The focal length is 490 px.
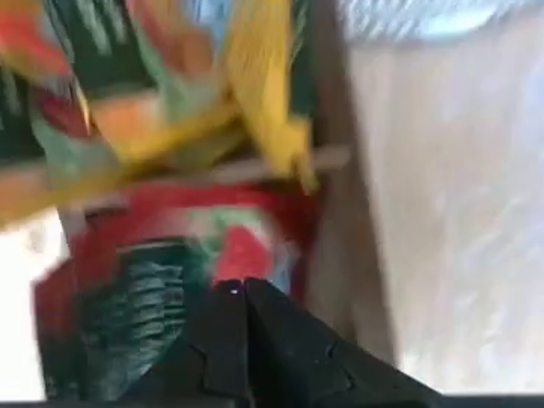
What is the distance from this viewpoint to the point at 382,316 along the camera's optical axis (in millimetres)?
170

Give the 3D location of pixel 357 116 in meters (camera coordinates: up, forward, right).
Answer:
(0.027, 0.158, 0.026)

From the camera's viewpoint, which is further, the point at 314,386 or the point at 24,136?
the point at 24,136

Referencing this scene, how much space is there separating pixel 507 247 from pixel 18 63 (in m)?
0.146

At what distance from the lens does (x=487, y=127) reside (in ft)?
0.507

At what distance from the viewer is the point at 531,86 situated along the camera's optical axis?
0.496 ft

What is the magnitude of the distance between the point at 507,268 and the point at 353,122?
0.214 ft

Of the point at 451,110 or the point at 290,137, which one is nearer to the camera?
the point at 290,137

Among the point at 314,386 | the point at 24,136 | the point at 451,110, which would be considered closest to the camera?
the point at 314,386

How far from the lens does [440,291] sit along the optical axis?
6.54 inches

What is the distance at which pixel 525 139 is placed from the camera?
0.507 ft

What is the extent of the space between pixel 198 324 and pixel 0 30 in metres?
0.069

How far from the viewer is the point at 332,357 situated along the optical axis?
7.0cm

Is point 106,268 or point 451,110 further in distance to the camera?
point 451,110

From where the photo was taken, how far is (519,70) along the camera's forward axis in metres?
0.150

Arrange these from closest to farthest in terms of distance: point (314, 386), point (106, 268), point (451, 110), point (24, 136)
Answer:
point (314, 386) < point (24, 136) < point (106, 268) < point (451, 110)

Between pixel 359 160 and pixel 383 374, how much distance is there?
101mm

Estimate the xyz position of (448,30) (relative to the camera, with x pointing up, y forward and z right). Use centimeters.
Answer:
(5.0, 14.9, 4.9)

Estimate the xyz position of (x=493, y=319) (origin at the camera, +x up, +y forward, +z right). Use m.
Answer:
(-0.037, 0.166, 0.069)

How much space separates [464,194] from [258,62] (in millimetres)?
83

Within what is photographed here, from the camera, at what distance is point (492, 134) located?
0.155 m

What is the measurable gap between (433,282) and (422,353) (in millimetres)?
25

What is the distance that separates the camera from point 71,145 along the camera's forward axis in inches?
3.91
